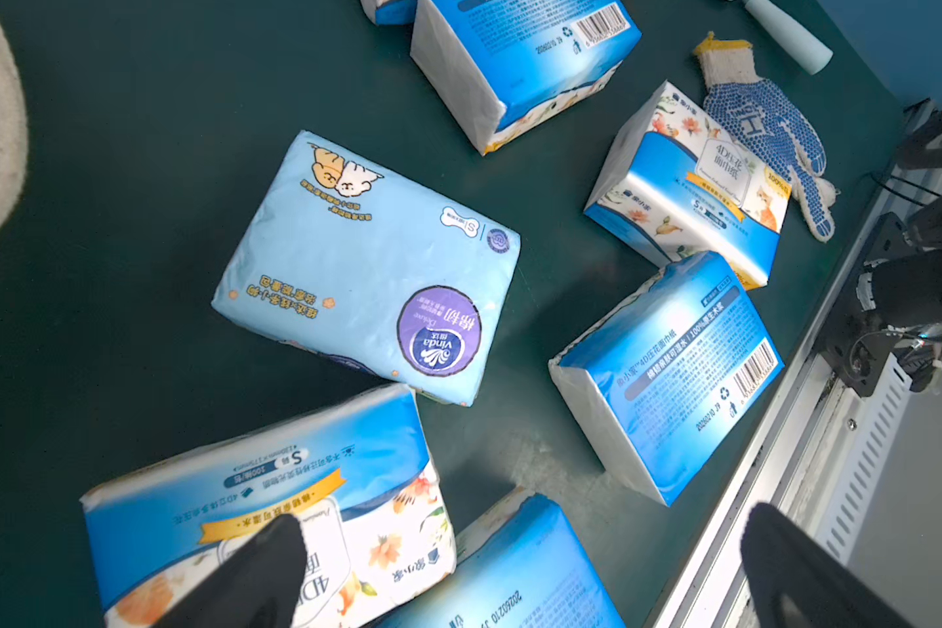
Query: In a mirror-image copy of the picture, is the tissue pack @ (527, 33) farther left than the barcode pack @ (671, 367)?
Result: no
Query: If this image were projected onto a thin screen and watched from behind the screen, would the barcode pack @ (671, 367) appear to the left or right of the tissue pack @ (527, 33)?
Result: left
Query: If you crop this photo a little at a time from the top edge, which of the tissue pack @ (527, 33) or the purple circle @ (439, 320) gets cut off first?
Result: the tissue pack
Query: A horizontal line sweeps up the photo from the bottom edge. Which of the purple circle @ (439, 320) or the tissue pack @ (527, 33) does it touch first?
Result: the purple circle
